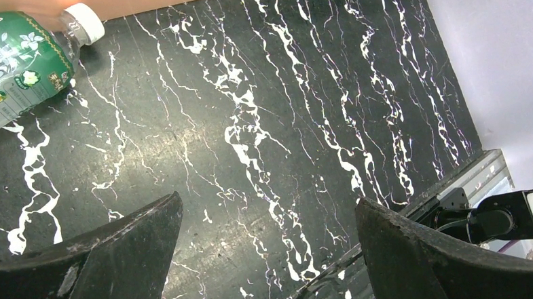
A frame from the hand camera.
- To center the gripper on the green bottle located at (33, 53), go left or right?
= left
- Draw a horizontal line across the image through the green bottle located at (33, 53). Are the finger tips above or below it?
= below
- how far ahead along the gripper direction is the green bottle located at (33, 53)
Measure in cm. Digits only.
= 11.5
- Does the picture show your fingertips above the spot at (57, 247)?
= yes
